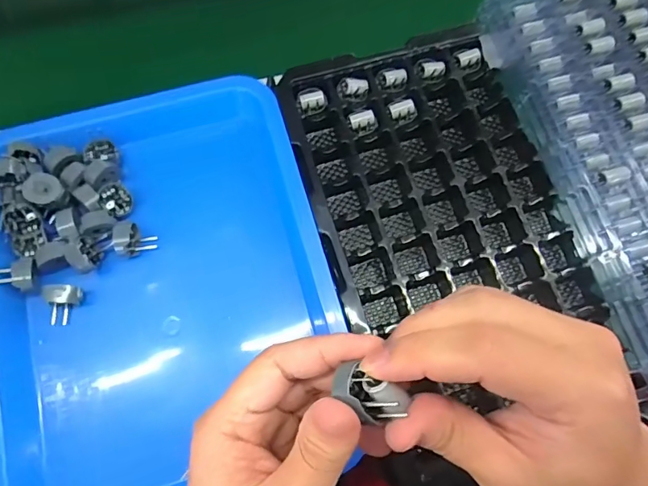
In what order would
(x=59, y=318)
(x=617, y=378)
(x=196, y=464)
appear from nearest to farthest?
(x=617, y=378) → (x=196, y=464) → (x=59, y=318)

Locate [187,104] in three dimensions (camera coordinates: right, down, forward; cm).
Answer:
(-11.8, -12.0, 39.5)

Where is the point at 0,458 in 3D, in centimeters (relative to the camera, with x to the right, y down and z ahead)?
(-22.4, 14.9, 31.7)

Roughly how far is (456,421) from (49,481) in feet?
1.02

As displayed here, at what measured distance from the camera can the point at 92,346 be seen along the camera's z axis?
38.3cm

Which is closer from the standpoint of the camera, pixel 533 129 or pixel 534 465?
pixel 534 465

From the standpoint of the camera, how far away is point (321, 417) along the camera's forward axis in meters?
0.18

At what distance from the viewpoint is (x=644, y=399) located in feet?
1.11

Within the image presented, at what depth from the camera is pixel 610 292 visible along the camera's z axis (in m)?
0.36

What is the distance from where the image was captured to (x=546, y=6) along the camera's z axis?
1.387ft

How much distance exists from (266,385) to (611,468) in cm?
13.6

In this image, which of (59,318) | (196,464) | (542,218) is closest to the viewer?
(196,464)

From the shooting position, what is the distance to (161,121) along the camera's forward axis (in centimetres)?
39.5

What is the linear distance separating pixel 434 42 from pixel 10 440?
1.538 ft

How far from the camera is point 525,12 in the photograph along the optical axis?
422 millimetres

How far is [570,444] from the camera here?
16.9 cm

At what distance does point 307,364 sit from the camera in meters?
0.20

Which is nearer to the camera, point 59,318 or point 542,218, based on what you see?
point 59,318

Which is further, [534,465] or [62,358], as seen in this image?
[62,358]

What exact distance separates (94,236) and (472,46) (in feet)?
1.23

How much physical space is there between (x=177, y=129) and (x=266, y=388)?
27.4 cm

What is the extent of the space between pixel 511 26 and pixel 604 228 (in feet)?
0.67

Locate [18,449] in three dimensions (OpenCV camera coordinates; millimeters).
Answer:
(-218, 148, 328)
